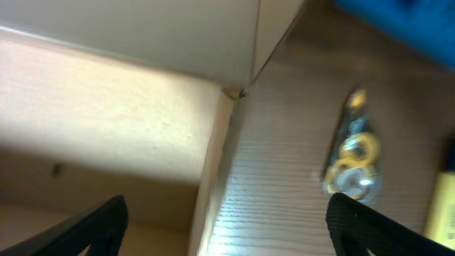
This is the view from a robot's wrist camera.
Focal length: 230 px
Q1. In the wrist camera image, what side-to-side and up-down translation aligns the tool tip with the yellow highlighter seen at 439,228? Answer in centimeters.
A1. 19.6 right and 10.1 down

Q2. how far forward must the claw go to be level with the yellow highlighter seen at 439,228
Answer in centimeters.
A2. 8.3

